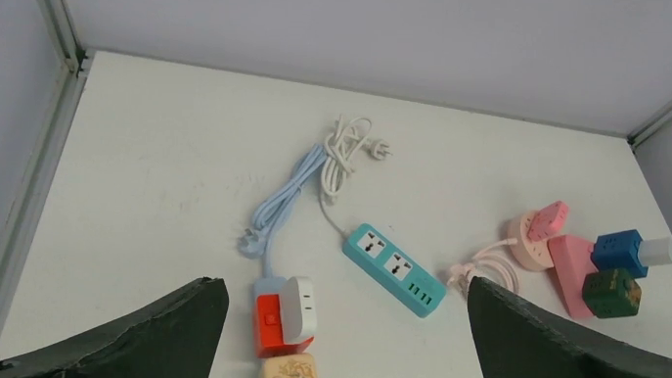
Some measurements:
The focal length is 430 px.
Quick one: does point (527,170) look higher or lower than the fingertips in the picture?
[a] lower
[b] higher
b
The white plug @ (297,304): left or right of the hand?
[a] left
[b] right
a
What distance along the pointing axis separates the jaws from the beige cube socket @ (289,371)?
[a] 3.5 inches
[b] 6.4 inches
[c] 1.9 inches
a
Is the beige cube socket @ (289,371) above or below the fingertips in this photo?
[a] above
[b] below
b
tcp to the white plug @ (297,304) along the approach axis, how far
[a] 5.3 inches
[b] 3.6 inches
a
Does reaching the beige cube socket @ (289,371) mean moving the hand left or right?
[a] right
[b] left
b
